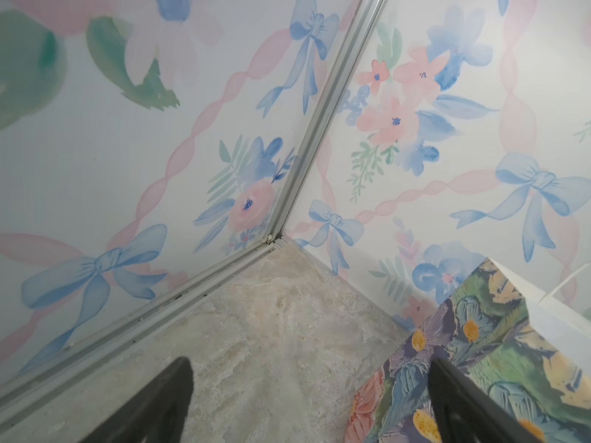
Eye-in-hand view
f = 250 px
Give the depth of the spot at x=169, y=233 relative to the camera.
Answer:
35.9 cm
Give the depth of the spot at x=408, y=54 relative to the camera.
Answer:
45.2 cm
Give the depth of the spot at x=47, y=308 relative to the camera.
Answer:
27.1 cm
